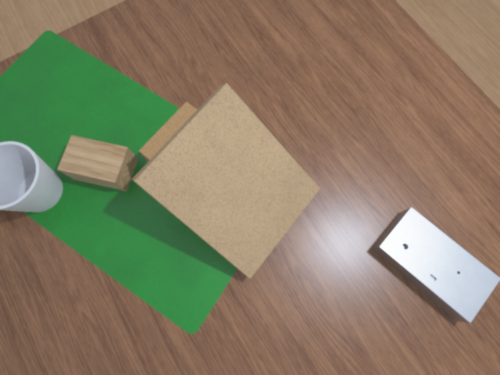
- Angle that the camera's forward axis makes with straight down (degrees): 16 deg
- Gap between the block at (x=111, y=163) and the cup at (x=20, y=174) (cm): 0.9 cm
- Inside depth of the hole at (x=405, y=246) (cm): 1.0 cm
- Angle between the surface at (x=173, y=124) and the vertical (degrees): 90 deg
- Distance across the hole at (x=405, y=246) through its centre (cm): 0.9 cm
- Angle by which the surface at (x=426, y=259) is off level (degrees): 0 deg
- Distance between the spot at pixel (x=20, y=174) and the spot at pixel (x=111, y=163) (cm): 14.0 cm
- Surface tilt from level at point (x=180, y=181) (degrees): 33 deg
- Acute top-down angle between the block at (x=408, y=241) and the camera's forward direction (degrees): 46 deg
